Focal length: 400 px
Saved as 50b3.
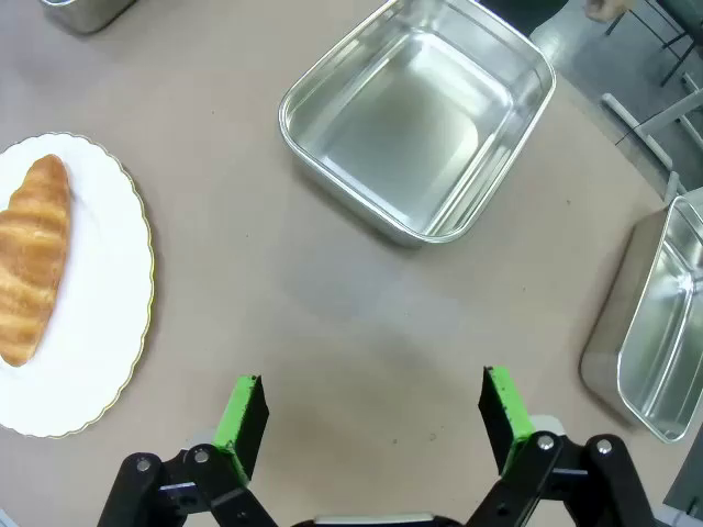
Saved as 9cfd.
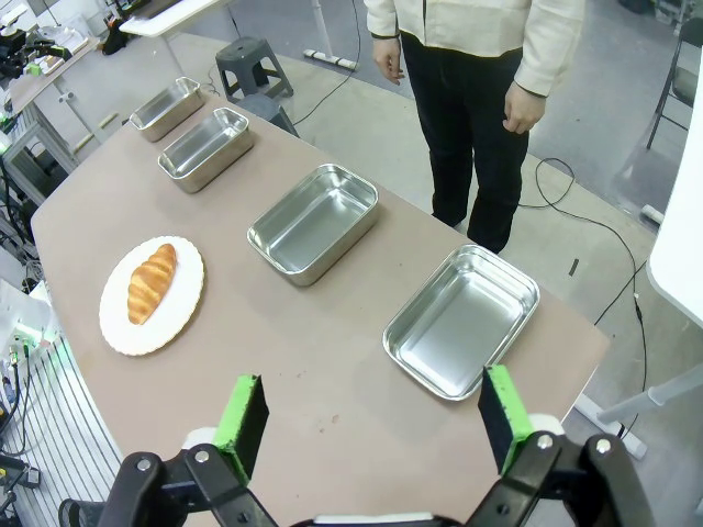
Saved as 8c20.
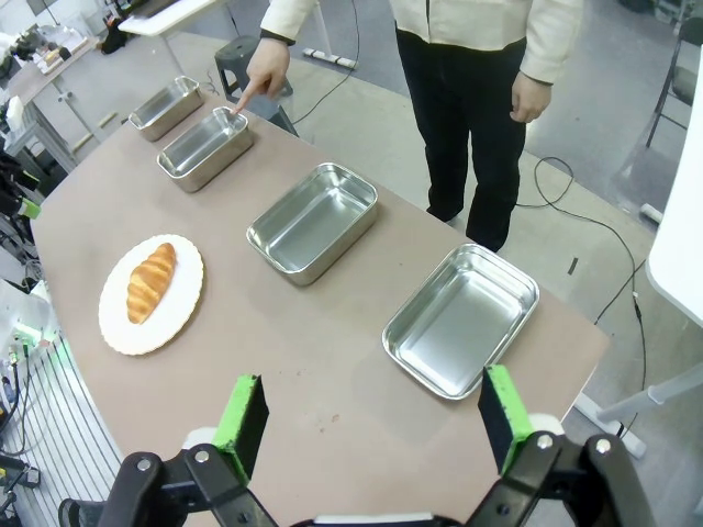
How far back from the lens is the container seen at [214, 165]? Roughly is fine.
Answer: 0.71 metres
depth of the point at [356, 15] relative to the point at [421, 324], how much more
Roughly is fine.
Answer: 2.28 metres
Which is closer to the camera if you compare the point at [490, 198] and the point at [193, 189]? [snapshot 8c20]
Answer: the point at [193, 189]
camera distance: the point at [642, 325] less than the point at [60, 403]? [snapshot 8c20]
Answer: no
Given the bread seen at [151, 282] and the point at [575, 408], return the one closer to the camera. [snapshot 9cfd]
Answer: the bread seen at [151, 282]
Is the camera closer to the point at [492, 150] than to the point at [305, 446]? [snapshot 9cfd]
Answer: no
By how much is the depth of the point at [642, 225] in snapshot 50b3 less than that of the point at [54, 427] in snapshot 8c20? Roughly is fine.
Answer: 0.41 metres
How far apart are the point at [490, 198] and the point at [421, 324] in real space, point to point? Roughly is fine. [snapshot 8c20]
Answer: 0.80 metres
